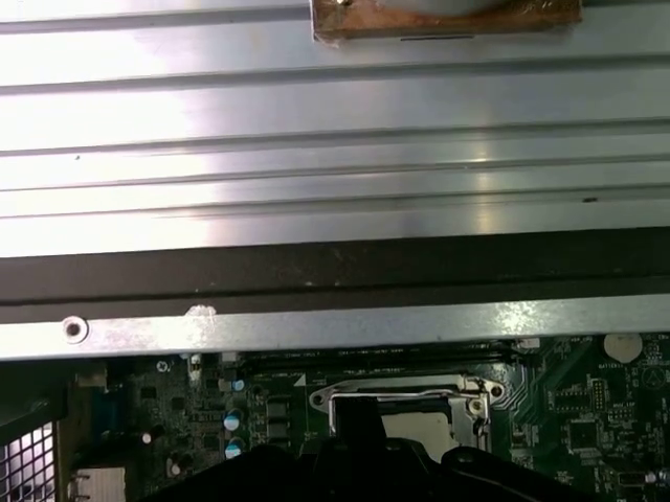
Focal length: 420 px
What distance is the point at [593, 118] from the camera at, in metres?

Approx. 0.249 metres.

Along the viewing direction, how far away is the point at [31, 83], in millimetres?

Approx. 250 millimetres.

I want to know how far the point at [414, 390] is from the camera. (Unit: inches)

Approx. 8.5 inches.

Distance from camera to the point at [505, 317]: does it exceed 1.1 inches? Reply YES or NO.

YES.

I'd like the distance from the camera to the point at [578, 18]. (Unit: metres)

Approx. 0.241 metres.

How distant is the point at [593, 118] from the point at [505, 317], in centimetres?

Approx. 23.8 centimetres.

